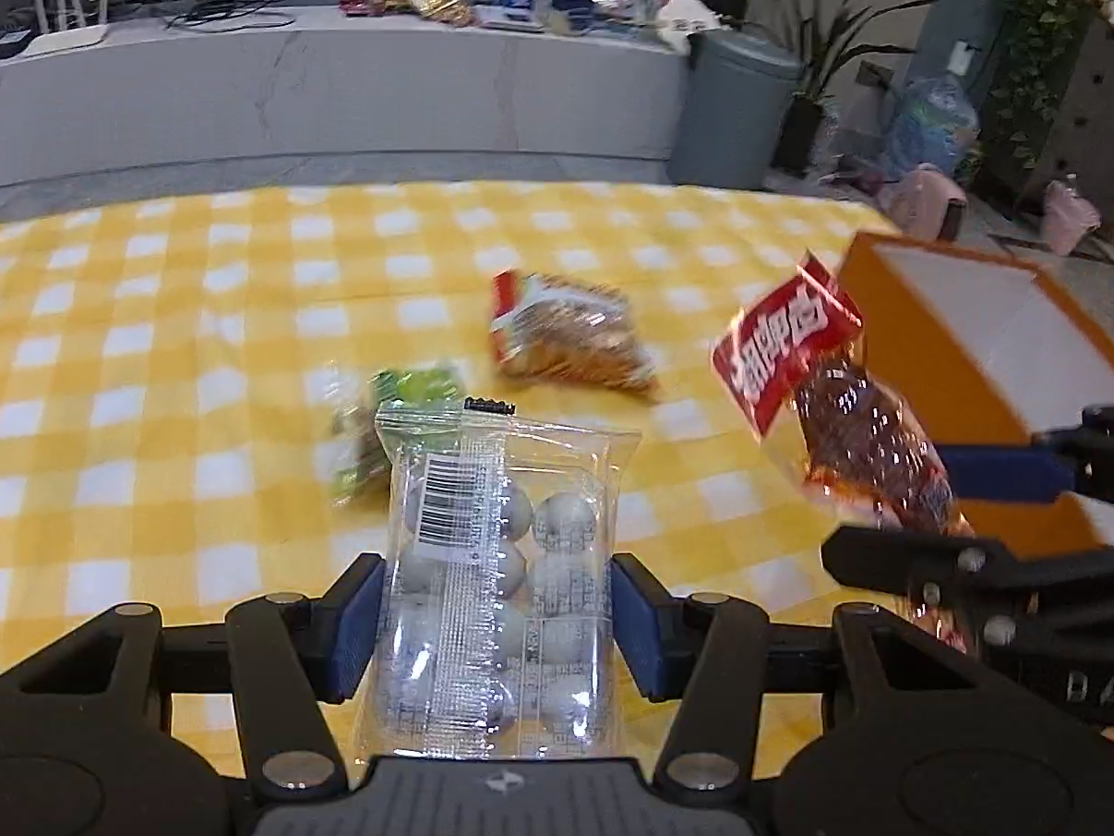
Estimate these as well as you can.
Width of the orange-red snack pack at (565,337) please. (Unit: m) around 0.056 m
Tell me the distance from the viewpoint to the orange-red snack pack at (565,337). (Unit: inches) around 14.3 in
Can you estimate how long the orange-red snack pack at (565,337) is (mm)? around 84 mm
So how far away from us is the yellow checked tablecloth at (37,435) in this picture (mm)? around 304 mm
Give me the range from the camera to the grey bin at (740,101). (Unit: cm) around 138.8 cm
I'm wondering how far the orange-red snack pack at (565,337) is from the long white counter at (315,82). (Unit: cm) around 126.1 cm
